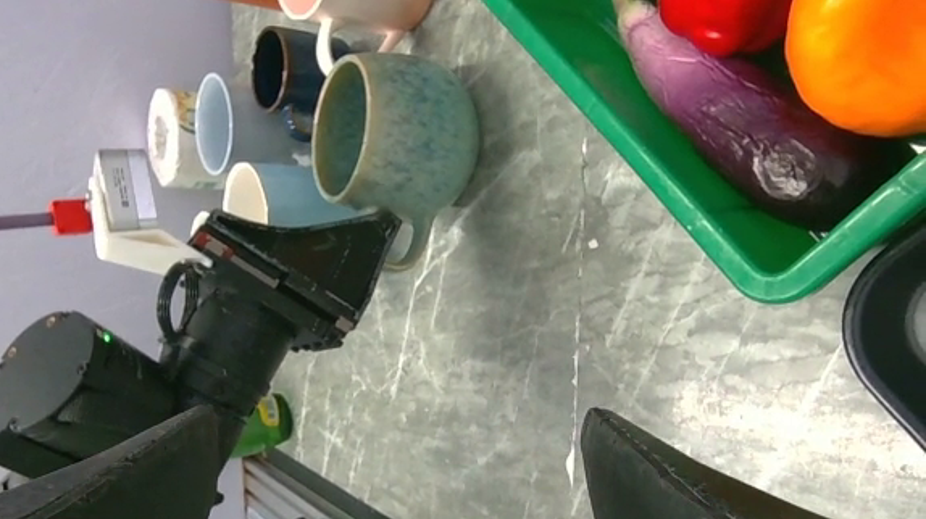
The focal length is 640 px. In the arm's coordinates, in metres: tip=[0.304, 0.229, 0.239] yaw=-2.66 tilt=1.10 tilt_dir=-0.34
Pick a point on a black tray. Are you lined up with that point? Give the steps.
Black tray: at (884, 315)
Where the gripper would land, going straight down: (821, 338)
Error right in the image ≈ 0.027 m
Error up in the image ≈ 0.013 m
Image right, in the arm's axes = (cos(yaw), sin(yaw)) = (cos(-2.66), sin(-2.66)) = (-0.886, -0.463)
Image up, in the arm's axes = (-sin(yaw), cos(yaw)) = (0.463, -0.886)
Move = error right × image right + error up × image up = 0.027 × (-0.886, -0.463) + 0.013 × (0.463, -0.886) = (-0.018, -0.024) m
Goal = tip + move = (0.304, 0.229) + (-0.018, -0.024) = (0.286, 0.205) m
Distance to move = √((-0.018)² + (-0.024)²) = 0.030 m
Lined up (within 0.02 m)? 0.030 ≥ 0.02, so no
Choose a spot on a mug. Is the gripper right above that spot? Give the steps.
Mug: at (397, 137)
Where the gripper would land, going straight down: (821, 338)
Error right in the image ≈ -0.207 m
Error up in the image ≈ 0.104 m
Image right, in the arm's axes = (cos(yaw), sin(yaw)) = (cos(-2.66), sin(-2.66)) = (-0.886, -0.463)
Image up, in the arm's axes = (-sin(yaw), cos(yaw)) = (0.463, -0.886)
Move = error right × image right + error up × image up = -0.207 × (-0.886, -0.463) + 0.104 × (0.463, -0.886) = (0.232, 0.004) m
Goal = tip + move = (0.304, 0.229) + (0.232, 0.004) = (0.536, 0.233) m
Distance to move = √(0.232² + 0.004²) = 0.232 m
Lined up (within 0.02 m)? 0.232 ≥ 0.02, so no
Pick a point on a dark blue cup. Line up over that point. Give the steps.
Dark blue cup: at (286, 70)
Where the gripper would land, going straight down: (821, 338)
Error right in the image ≈ -0.341 m
Error up in the image ≈ 0.169 m
Image right, in the arm's axes = (cos(yaw), sin(yaw)) = (cos(-2.66), sin(-2.66)) = (-0.886, -0.463)
Image up, in the arm's axes = (-sin(yaw), cos(yaw)) = (0.463, -0.886)
Move = error right × image right + error up × image up = -0.341 × (-0.886, -0.463) + 0.169 × (0.463, -0.886) = (0.380, 0.008) m
Goal = tip + move = (0.304, 0.229) + (0.380, 0.008) = (0.684, 0.237) m
Distance to move = √(0.380² + 0.008²) = 0.380 m
Already lined up (within 0.02 m)? 0.380 ≥ 0.02, so no
